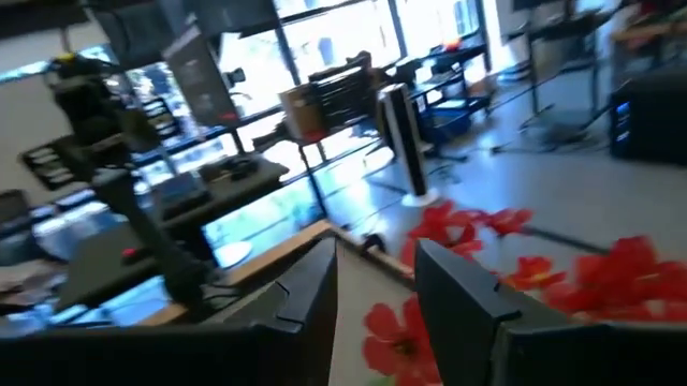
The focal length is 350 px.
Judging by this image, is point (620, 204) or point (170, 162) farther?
point (170, 162)

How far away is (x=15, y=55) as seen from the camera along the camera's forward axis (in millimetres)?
2758

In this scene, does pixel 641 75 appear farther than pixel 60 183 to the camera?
Yes

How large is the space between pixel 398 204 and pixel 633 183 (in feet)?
5.291

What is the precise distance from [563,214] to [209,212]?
82.11 inches

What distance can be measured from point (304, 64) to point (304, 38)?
0.294 metres

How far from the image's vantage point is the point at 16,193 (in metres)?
2.397

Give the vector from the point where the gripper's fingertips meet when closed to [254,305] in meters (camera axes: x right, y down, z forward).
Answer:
(-0.028, 0.002, -0.045)

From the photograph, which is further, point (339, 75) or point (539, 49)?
point (539, 49)

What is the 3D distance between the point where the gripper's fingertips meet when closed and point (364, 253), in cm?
73.7

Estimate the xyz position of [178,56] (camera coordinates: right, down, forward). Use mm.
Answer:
(-615, -491, 1239)

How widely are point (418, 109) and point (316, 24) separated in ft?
5.439

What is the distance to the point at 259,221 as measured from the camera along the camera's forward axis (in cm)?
351.6

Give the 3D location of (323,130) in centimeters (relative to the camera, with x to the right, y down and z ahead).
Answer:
(-20.0, -47.2, 261.4)

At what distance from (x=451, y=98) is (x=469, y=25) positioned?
3.432 ft

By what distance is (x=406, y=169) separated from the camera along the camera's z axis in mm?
2863

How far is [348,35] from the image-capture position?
417.2 centimetres

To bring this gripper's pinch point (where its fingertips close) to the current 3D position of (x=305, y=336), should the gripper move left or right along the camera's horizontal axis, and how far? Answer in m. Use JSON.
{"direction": "left", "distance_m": 0.018}

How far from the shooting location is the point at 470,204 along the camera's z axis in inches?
103.92

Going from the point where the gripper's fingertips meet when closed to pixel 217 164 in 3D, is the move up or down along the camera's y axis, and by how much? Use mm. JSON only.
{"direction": "up", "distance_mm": 135}

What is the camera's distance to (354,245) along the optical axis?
2.876 ft

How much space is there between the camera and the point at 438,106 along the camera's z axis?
13.870 ft

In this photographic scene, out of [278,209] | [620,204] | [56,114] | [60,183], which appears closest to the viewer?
[60,183]

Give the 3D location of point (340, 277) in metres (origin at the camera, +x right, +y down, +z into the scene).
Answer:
(-0.022, 0.192, 0.796)

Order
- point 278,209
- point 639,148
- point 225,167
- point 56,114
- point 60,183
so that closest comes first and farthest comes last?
point 60,183, point 225,167, point 639,148, point 56,114, point 278,209

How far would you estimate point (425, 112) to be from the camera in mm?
3430

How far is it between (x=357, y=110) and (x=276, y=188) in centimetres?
163.4
